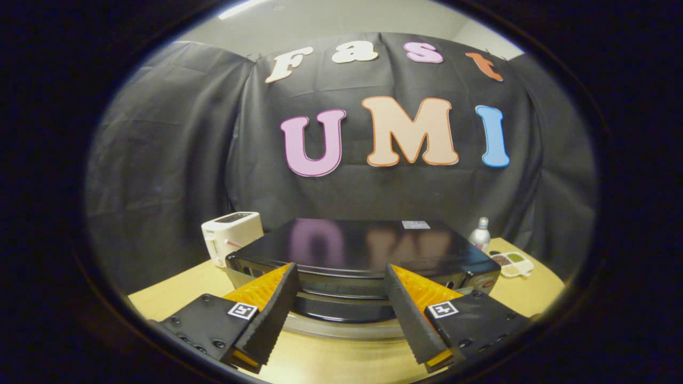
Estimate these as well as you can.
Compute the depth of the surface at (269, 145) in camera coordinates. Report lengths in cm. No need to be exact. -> 70
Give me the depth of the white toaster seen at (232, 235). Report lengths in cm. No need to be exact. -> 39
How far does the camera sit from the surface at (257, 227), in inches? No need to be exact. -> 20
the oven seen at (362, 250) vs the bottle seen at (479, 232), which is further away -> bottle
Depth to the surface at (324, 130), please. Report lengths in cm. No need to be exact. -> 63
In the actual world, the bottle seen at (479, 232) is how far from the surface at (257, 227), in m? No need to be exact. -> 0.64
